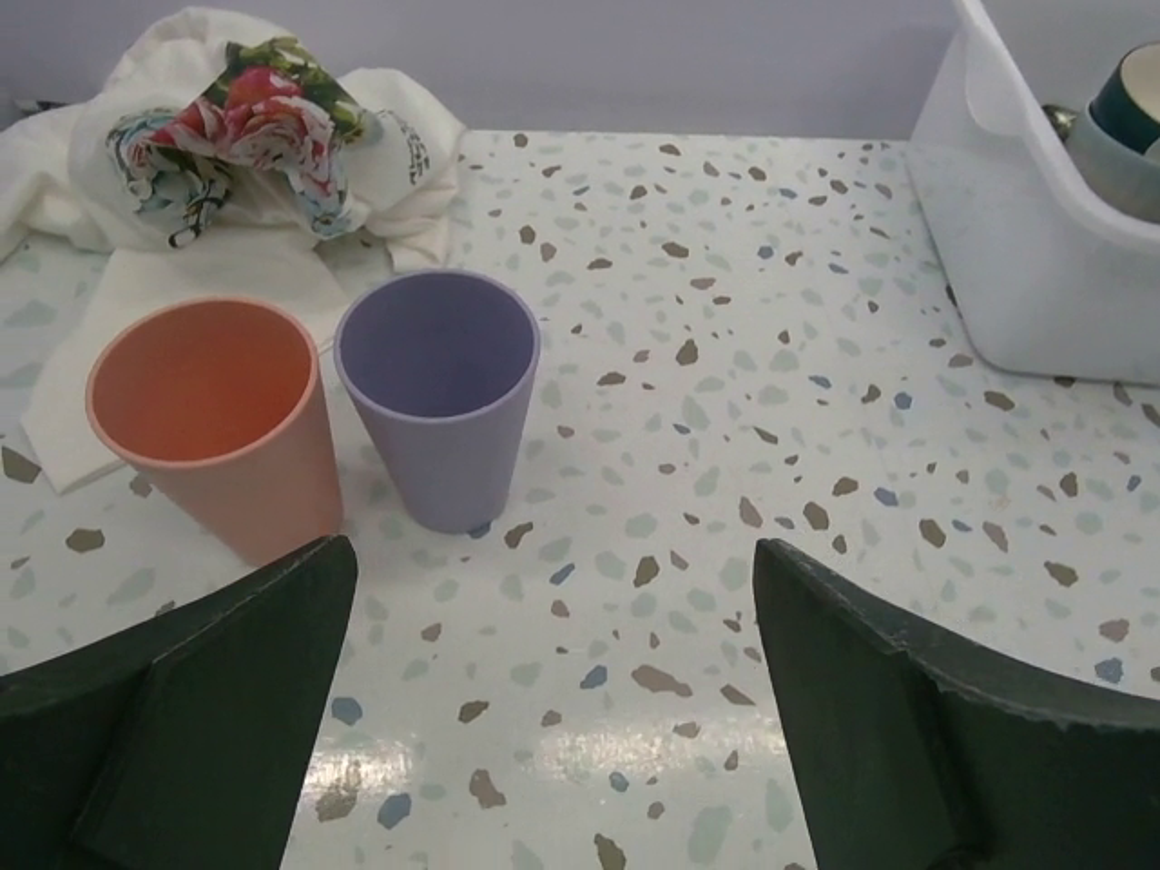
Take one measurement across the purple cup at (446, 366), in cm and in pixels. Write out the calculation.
Actual size: about 12.0 cm
Opposite edges: (402, 277), (508, 490)
Apparent size = sqrt((508 - 402)^2 + (490 - 277)^2) = 238 px
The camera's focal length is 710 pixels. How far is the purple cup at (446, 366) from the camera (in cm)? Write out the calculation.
Distance from the camera = focal length * actual size / apparent size = 710 * 12.0 / 238 = 35.8 cm
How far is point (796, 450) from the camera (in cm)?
44.3
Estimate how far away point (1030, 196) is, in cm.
42.1
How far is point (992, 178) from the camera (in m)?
0.464
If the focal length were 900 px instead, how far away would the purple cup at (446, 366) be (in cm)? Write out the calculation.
Distance from the camera = focal length * actual size / apparent size = 900 * 12.0 / 238 = 45.4 cm
